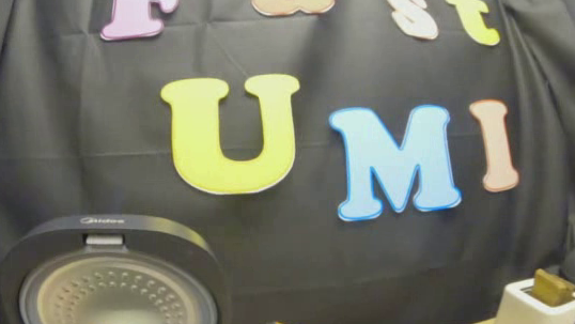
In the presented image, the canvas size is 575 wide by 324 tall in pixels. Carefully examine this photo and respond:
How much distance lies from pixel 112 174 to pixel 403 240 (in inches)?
31.08

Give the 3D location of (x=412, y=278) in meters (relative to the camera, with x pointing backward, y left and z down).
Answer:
(-0.859, -0.364, 0.352)

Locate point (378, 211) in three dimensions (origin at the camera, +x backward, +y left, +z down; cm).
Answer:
(-87.4, -24.6, 14.2)

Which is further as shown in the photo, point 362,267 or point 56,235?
point 362,267

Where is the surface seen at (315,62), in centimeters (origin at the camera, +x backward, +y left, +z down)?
(-92.8, -9.1, -31.2)

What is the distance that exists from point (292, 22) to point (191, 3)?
0.313 m

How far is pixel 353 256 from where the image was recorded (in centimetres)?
84.6

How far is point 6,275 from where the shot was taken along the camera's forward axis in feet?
0.761

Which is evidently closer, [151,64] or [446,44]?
[151,64]

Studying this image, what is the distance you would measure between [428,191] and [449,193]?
77mm

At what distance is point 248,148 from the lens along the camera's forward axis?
0.842 m

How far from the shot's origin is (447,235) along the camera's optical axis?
35.19 inches

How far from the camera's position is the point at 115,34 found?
849 mm

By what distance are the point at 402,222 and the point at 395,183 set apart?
12.0 cm

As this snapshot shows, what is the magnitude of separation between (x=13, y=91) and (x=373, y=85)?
3.502ft

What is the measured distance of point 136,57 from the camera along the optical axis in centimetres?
84.7

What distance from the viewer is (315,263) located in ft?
2.718

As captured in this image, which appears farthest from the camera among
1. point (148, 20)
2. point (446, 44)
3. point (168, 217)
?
point (446, 44)

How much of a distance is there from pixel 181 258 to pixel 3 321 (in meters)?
0.885

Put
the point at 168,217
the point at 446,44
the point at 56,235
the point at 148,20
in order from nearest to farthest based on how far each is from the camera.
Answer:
the point at 56,235, the point at 168,217, the point at 148,20, the point at 446,44

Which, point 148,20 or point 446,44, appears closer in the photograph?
point 148,20

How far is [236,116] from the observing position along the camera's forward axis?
853 millimetres

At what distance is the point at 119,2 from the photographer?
87.1cm
